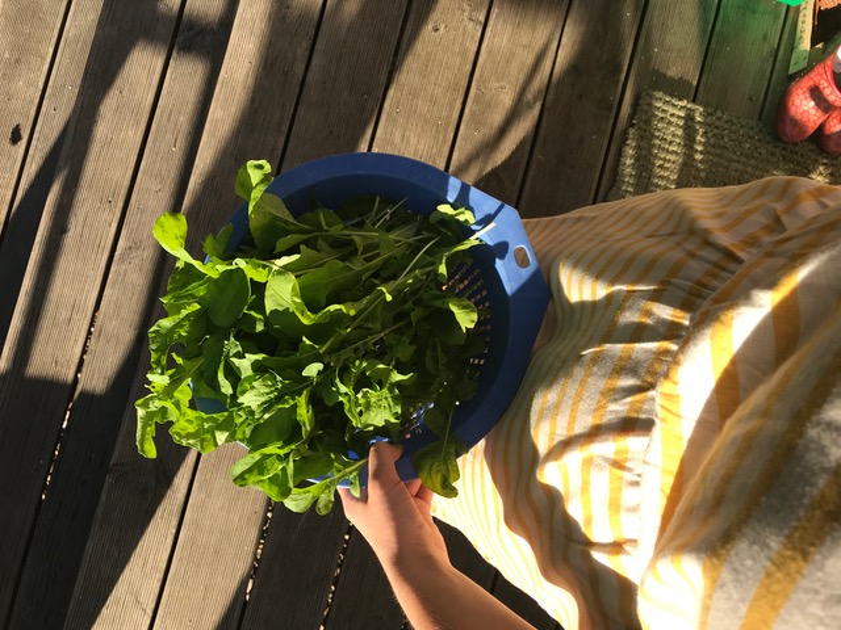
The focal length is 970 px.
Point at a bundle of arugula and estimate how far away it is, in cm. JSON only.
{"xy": [314, 340], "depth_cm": 71.7}
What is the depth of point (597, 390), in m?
0.64
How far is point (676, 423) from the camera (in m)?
0.56
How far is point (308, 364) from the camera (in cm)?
70.9
